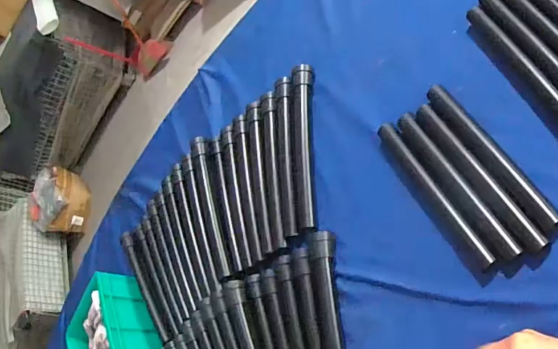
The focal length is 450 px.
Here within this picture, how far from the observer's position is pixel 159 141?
0.996m

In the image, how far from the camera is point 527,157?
40.2 centimetres

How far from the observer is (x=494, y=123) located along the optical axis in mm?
436

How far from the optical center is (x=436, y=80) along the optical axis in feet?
1.660

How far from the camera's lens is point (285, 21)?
2.498ft

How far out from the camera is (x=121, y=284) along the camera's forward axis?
810 mm

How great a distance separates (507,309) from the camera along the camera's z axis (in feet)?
1.277

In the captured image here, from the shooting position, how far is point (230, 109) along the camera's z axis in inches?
32.02

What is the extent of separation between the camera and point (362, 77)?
0.598 meters
